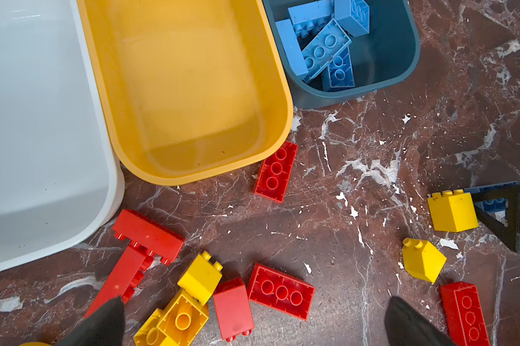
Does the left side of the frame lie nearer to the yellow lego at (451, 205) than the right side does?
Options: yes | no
no
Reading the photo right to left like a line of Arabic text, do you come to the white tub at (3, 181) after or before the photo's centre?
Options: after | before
after
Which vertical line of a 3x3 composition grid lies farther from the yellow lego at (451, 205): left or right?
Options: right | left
left
